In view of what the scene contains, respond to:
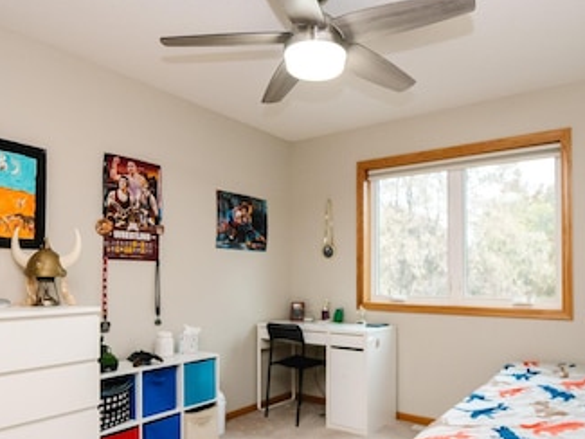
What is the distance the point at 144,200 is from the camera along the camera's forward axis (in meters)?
3.48

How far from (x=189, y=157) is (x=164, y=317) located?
4.10 feet

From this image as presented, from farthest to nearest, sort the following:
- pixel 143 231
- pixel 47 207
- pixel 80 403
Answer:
pixel 143 231
pixel 47 207
pixel 80 403

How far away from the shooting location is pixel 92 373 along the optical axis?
249 cm

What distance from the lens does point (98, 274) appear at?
3137 millimetres

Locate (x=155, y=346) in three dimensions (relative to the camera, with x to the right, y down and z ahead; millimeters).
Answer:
(-979, 921, 3418)

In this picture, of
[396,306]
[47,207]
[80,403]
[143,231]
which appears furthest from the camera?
[396,306]

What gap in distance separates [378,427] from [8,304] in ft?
9.05

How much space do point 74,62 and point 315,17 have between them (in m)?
1.89

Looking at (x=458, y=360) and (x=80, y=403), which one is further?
(x=458, y=360)

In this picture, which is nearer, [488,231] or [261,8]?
[261,8]

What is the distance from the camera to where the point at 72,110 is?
310cm

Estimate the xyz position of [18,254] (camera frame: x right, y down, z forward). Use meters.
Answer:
(-1.48, 0.20, 2.64)

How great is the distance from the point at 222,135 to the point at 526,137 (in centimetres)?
237

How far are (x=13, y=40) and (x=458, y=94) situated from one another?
9.51ft

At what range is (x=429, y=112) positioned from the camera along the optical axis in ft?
13.4

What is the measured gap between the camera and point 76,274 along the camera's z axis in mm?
3026

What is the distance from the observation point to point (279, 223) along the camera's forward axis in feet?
15.5

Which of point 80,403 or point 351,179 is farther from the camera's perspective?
point 351,179

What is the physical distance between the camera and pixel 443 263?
157 inches

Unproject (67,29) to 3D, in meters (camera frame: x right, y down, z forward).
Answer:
(-1.24, -1.02, 2.81)

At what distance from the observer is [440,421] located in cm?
204

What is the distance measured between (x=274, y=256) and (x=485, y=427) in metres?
2.92
